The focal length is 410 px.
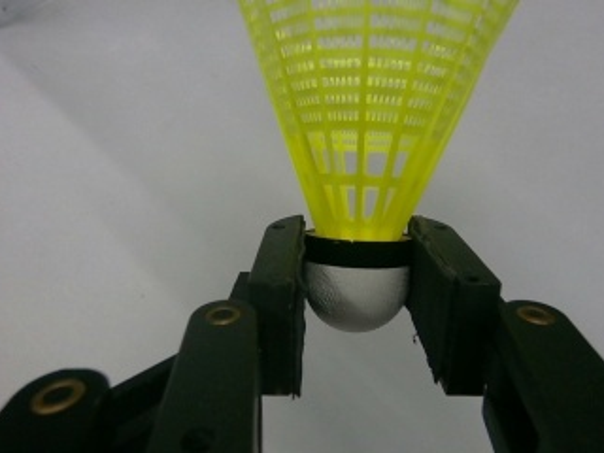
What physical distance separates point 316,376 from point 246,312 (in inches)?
4.32

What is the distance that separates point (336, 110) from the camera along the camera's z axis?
0.245ft

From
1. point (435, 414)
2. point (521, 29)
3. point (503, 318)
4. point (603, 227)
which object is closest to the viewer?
point (503, 318)

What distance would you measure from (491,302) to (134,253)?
0.510 ft

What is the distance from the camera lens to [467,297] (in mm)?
70

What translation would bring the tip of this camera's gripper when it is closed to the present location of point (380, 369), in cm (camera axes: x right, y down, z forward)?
(1.9, 5.1, 5.8)

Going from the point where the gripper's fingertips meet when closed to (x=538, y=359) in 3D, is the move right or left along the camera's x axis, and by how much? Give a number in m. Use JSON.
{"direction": "right", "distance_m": 0.020}

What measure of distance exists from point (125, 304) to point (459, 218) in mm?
156

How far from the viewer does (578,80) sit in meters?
0.23

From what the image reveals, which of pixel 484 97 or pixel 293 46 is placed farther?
pixel 484 97

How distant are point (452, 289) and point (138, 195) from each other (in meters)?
0.16

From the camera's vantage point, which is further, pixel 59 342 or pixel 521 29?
pixel 521 29

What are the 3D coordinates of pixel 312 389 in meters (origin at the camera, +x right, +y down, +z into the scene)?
(0.004, 0.066, 0.166)

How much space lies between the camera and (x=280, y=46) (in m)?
0.08

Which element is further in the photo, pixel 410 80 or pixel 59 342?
pixel 59 342

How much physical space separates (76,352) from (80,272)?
0.03 m

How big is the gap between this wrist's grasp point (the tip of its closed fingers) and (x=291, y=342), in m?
0.04

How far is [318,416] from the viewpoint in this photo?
0.534 feet

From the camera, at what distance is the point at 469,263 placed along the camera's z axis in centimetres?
7.7

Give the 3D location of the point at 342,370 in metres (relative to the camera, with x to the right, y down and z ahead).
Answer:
(0.017, 0.060, 0.169)

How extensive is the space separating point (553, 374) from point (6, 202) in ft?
0.71

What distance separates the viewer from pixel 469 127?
214 millimetres

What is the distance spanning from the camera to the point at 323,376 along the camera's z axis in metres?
0.17

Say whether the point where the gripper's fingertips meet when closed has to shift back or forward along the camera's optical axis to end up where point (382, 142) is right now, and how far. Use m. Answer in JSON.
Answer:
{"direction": "back", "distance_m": 0.037}

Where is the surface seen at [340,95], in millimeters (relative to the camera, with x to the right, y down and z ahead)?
(7, -24, 74)

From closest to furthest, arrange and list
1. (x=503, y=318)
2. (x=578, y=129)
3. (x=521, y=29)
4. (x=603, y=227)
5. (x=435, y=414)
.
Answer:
(x=503, y=318) → (x=435, y=414) → (x=603, y=227) → (x=578, y=129) → (x=521, y=29)

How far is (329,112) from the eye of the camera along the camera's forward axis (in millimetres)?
76
